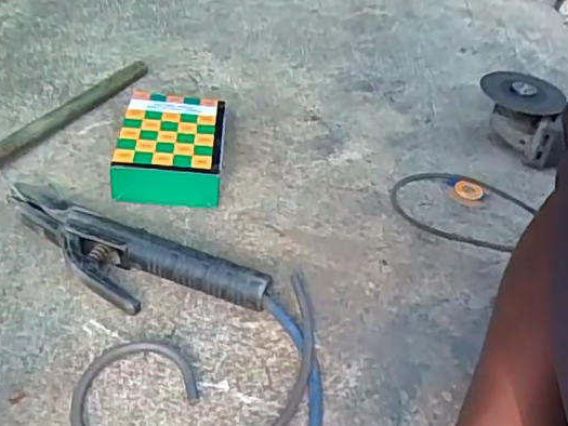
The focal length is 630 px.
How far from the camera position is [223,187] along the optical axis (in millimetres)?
701

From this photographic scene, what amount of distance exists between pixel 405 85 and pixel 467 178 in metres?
0.230

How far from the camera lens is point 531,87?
2.596 feet

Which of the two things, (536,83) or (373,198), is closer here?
(373,198)

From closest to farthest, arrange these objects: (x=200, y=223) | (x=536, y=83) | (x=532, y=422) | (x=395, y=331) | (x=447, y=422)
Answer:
(x=532, y=422) → (x=447, y=422) → (x=395, y=331) → (x=200, y=223) → (x=536, y=83)

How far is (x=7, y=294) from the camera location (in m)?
0.553

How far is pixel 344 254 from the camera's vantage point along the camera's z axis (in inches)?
25.47

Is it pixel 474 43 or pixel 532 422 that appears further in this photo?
pixel 474 43

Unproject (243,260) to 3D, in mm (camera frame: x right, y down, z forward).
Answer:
(-40, 47, 624)

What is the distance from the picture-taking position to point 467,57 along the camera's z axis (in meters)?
1.059

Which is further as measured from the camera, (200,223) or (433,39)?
(433,39)

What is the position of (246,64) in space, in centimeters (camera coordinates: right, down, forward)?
(-5.6, -22.1, 93.5)

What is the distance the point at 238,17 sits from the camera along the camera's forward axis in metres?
1.044

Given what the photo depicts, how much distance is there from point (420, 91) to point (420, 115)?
62 mm

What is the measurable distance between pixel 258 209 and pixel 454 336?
0.240 m

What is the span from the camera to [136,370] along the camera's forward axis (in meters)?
0.511

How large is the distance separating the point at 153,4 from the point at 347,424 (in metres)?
0.786

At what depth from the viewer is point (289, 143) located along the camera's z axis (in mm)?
790

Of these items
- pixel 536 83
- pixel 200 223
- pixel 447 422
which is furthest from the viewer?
pixel 536 83

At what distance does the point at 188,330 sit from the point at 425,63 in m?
0.649

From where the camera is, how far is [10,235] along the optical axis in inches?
24.02

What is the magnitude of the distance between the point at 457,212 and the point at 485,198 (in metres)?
0.048

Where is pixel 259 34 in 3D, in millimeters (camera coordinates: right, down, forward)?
(-40, -287, 1012)
